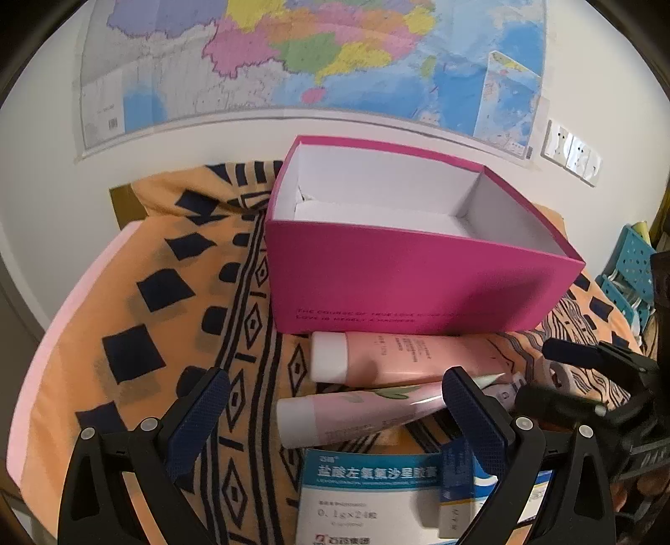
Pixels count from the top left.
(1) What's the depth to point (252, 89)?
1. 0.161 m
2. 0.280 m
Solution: 2
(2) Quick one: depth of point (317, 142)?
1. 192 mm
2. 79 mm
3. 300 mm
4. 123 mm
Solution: 3
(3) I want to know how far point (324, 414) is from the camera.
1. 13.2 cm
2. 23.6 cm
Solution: 1
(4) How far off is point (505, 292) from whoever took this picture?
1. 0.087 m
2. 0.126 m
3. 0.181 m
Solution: 3
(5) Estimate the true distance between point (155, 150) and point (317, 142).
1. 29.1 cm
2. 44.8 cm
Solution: 1
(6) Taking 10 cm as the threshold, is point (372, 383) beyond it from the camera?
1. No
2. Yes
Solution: 2
